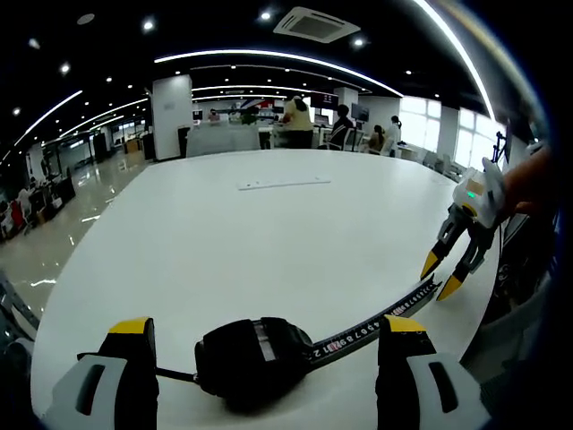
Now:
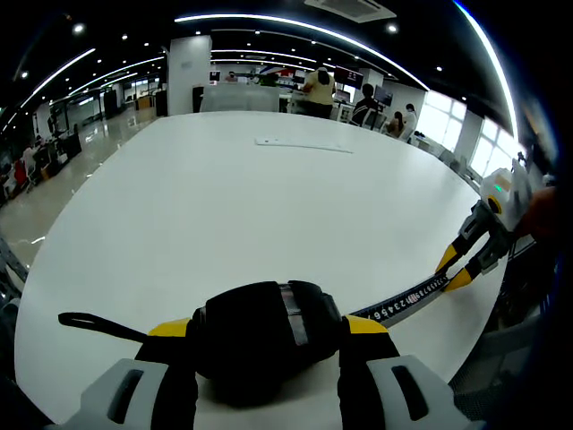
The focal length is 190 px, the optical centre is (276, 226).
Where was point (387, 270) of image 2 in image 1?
[370, 290]
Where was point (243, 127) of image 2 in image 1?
[228, 170]
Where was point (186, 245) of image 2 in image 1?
[186, 291]
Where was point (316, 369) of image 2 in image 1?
[306, 383]
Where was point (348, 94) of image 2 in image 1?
[327, 117]
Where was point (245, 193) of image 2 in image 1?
[234, 238]
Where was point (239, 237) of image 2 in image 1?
[231, 280]
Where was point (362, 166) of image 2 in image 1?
[342, 192]
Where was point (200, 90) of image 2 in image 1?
[185, 131]
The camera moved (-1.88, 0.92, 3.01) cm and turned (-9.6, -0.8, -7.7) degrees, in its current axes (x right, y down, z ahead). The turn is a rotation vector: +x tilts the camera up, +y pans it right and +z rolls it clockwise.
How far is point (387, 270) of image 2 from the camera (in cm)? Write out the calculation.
Same point in image 1: (370, 290)
Lens distortion: too large to triangulate
Depth by eye ~ 20.1 cm
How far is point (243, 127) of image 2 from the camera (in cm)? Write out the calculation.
Same point in image 1: (228, 170)
Lens distortion: too large to triangulate
Depth by eye ~ 58.2 cm
